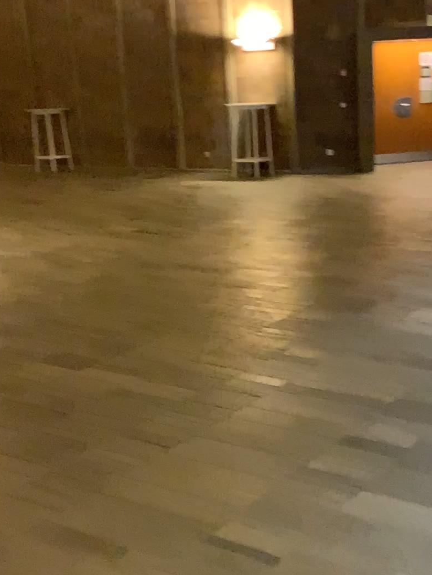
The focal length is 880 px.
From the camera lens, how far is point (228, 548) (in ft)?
9.53

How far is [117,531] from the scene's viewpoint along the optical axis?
3063mm

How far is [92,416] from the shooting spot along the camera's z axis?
4158 mm

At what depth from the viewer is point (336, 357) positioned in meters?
4.75

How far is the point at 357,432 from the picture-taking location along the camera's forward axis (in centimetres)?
378

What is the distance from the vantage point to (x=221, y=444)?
375 cm

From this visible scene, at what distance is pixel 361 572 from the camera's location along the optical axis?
8.86 ft
